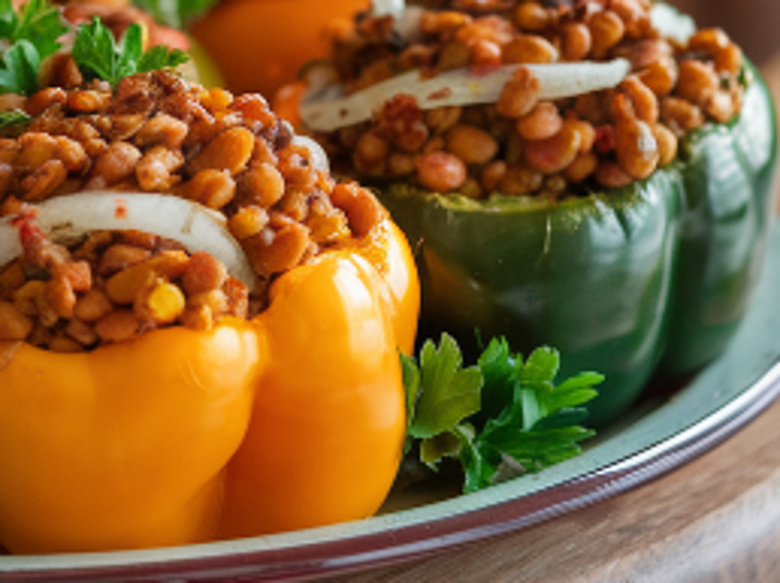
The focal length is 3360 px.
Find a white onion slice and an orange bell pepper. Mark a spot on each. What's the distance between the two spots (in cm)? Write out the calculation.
White onion slice: pixel (458, 89), depth ≈ 58.3 cm
Orange bell pepper: pixel (176, 415), depth ≈ 51.9 cm
Difference in the image plane ≈ 7.0 cm
Depth difference = 58.3 − 51.9 = 6.4 cm
Total distance = √(difference in the image plane² + depth difference²) = √(7.0² + 6.4²) = 9.5 cm
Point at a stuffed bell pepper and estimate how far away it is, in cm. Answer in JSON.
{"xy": [149, 312], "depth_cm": 51.5}
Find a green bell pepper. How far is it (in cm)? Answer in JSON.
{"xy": [609, 261], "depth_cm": 57.7}
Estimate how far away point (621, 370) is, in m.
0.588
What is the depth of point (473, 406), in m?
0.553
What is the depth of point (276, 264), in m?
0.531
